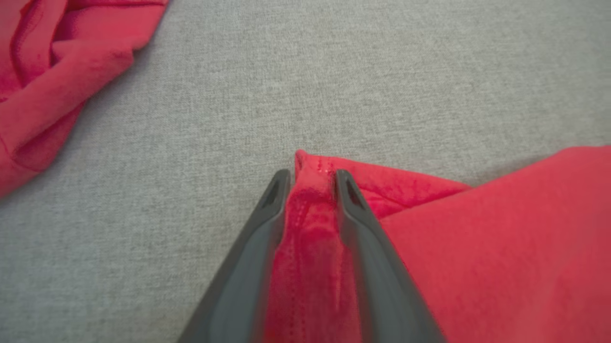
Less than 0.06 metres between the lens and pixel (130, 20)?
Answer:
no
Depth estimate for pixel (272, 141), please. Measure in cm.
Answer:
approximately 11.0 centimetres
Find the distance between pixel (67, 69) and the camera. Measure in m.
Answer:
approximately 0.095 metres
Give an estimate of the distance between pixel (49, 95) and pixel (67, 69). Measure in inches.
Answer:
approximately 0.5 inches
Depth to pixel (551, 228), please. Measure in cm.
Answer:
approximately 9.7 centimetres
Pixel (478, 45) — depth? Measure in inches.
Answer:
approximately 5.1 inches
